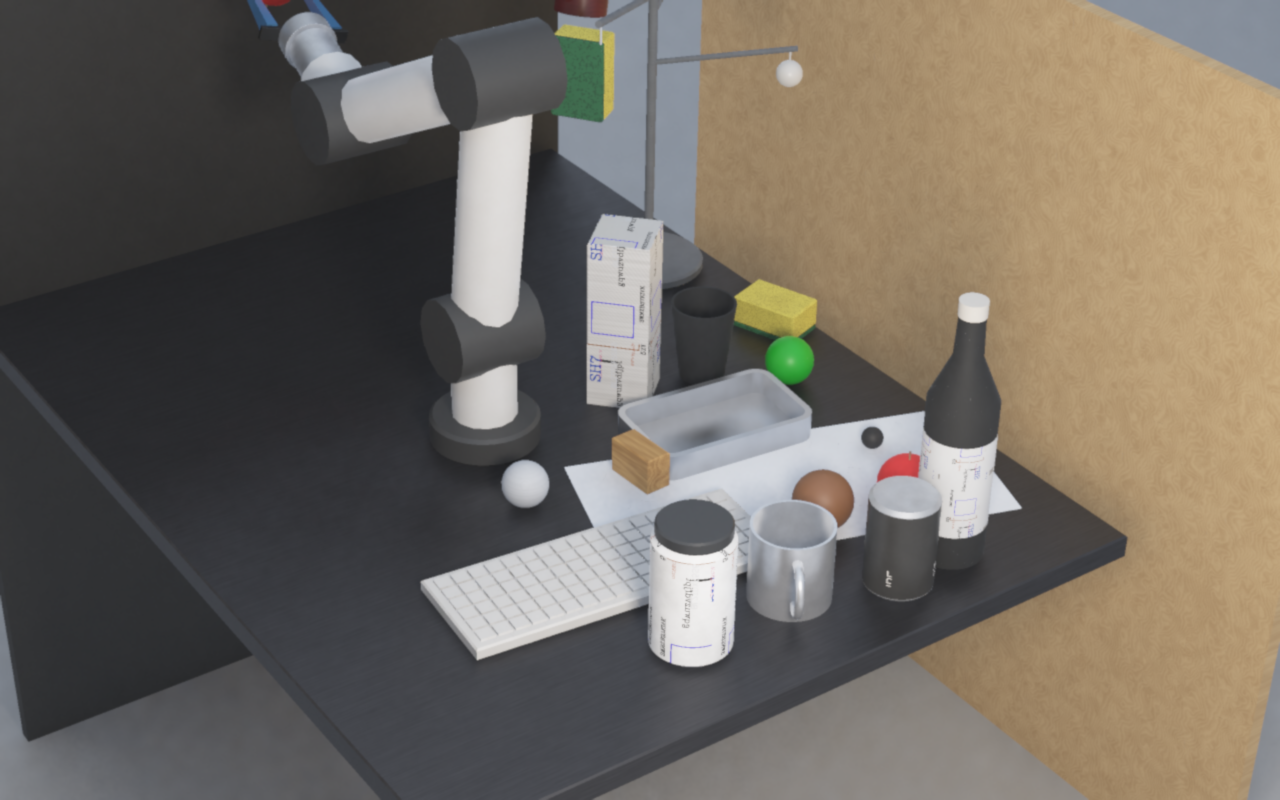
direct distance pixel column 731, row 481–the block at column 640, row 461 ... 11 cm.
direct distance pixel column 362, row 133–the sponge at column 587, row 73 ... 28 cm.
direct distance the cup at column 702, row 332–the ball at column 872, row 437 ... 24 cm.
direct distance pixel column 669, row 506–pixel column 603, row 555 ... 18 cm.
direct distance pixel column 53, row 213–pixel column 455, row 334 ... 65 cm.
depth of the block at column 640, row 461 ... 249 cm.
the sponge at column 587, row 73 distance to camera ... 263 cm.
